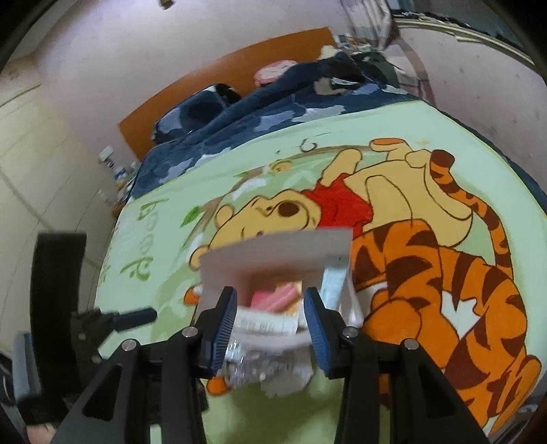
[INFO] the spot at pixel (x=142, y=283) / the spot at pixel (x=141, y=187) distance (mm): 760
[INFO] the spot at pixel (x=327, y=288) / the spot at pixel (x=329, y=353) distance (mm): 219
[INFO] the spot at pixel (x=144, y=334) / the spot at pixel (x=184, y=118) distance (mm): 1445
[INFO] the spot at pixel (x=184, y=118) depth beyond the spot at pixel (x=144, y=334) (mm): 847
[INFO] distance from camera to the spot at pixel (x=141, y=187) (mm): 1061
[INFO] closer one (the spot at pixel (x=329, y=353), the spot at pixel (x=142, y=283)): spot at pixel (x=329, y=353)
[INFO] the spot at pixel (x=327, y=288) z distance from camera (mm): 277
